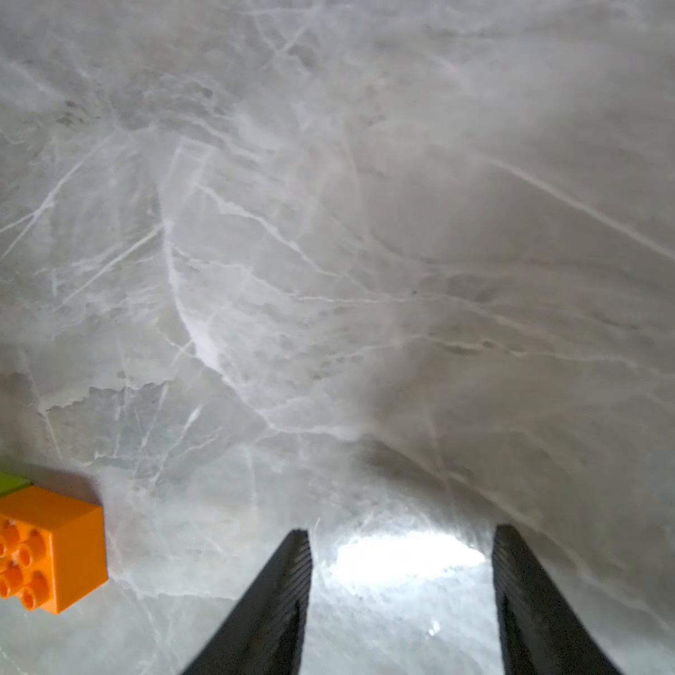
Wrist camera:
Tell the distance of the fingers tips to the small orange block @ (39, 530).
14.5 cm
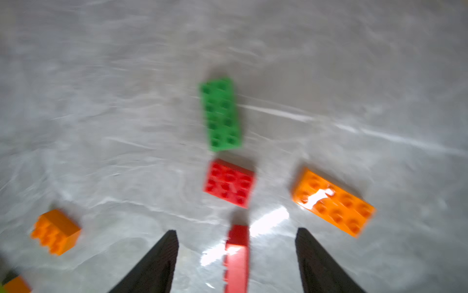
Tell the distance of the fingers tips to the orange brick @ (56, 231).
27.0 cm
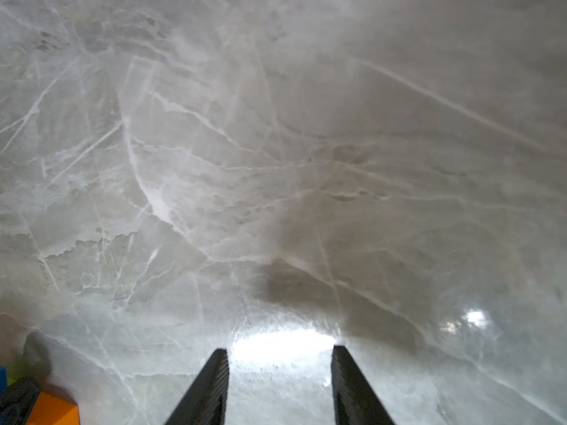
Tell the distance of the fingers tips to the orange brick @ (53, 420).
17.1 cm
